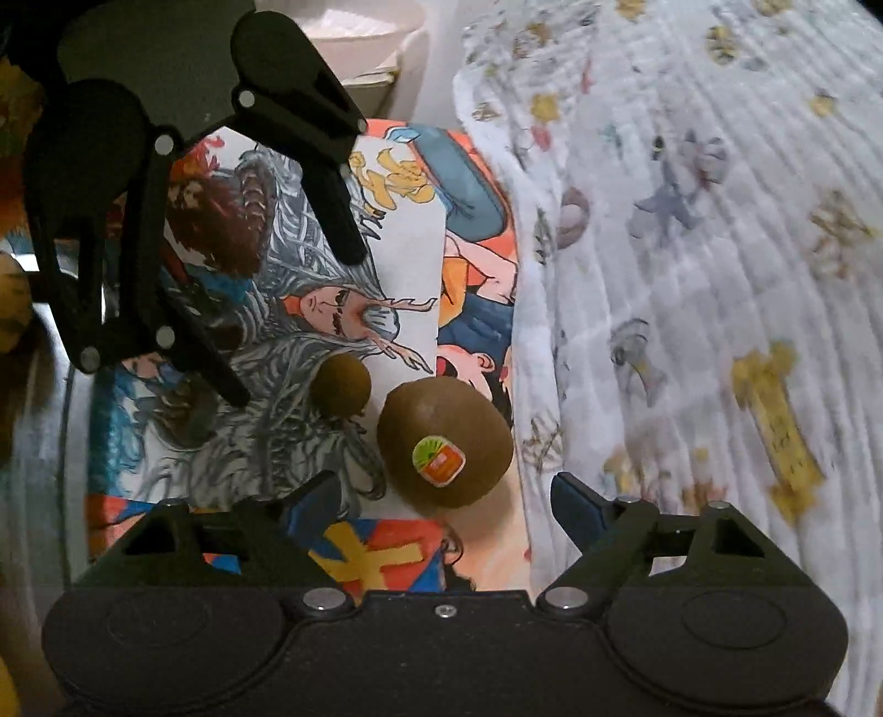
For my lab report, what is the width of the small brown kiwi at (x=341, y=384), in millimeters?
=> about 28 millimeters
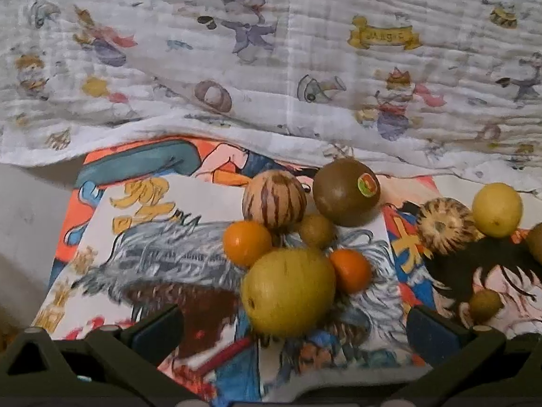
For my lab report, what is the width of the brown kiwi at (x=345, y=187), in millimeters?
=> about 56 millimeters
